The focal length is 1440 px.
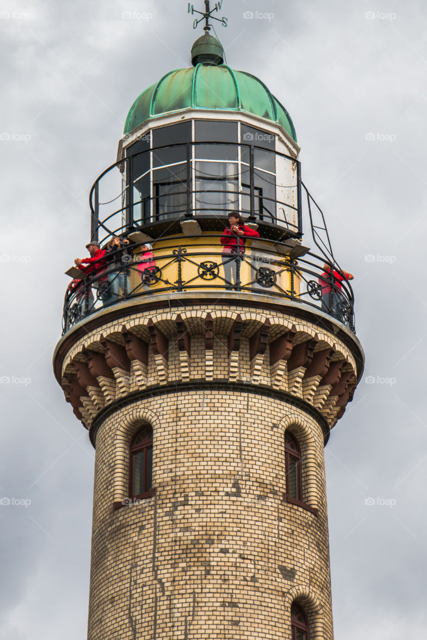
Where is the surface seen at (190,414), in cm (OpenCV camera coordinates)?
(-56, 232, 3540)

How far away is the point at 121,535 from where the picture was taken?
3482cm

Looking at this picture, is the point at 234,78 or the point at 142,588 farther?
the point at 234,78

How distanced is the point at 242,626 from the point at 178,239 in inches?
410

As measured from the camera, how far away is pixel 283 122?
40757mm

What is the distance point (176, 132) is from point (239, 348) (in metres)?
6.85

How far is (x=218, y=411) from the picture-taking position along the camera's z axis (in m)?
35.4

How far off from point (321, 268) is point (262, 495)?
21.6ft

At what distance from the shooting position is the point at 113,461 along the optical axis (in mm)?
36258

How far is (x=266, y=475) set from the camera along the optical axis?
35002mm

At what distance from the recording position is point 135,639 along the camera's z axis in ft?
108

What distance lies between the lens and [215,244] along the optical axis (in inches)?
1469

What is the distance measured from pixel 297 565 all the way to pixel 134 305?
7673 mm

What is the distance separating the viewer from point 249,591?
33178 mm

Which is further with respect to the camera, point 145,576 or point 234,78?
point 234,78

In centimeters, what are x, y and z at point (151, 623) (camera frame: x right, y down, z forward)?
(-142, 699, 3292)

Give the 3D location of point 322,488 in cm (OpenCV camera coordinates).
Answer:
(282, 435, 3709)

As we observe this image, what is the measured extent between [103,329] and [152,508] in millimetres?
5058

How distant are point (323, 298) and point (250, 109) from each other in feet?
19.5

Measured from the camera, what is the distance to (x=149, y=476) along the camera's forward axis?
1408 inches

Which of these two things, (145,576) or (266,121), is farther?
(266,121)
